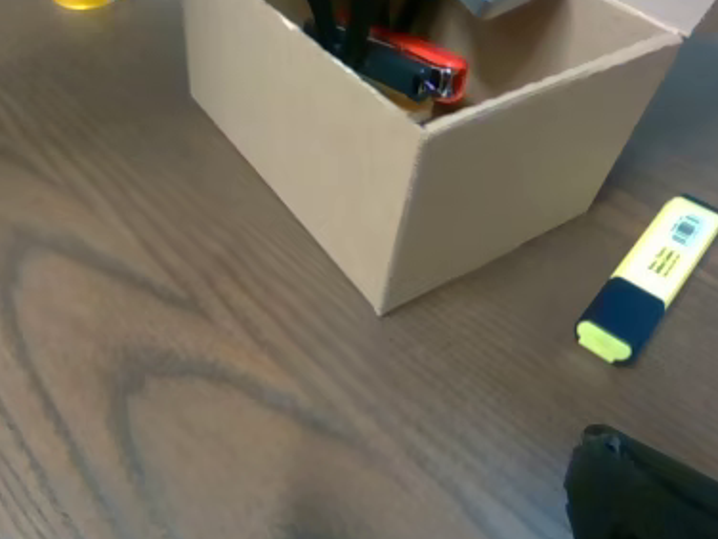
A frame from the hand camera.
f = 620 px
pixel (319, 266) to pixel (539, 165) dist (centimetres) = 10.4
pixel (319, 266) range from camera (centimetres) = 29.2
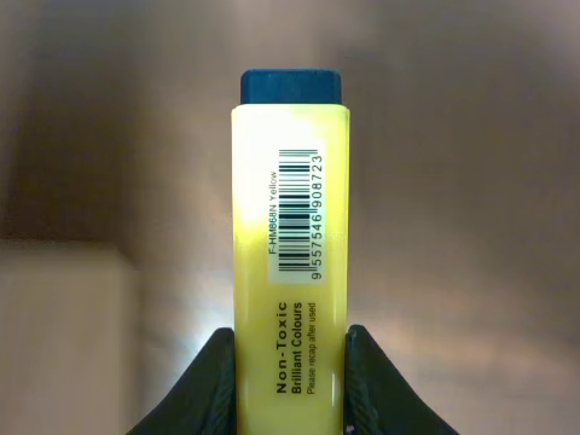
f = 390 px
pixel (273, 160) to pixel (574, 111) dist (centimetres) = 17.3
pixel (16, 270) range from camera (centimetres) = 17.4
